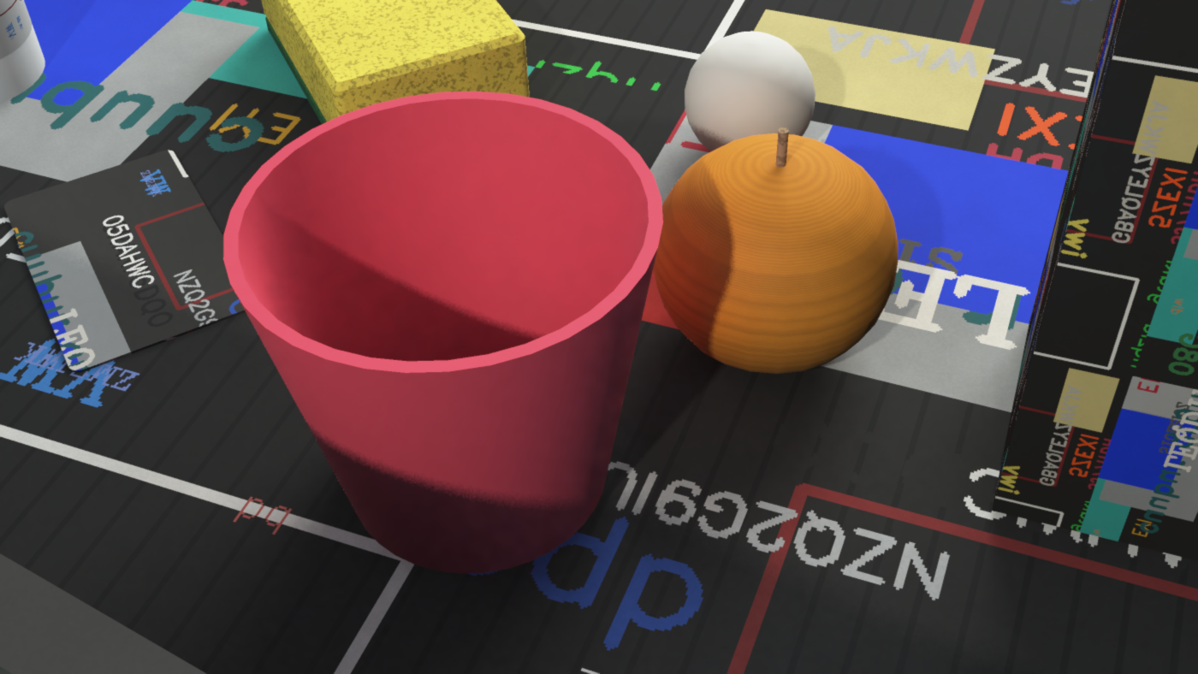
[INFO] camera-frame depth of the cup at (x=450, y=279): 14 inches
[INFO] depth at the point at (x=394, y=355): 14 inches
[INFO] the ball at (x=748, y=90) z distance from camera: 16 inches
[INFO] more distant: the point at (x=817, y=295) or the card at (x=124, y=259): the card at (x=124, y=259)
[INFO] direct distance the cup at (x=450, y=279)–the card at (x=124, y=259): 5 inches
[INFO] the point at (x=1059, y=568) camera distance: 13 inches
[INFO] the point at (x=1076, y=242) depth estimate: 11 inches
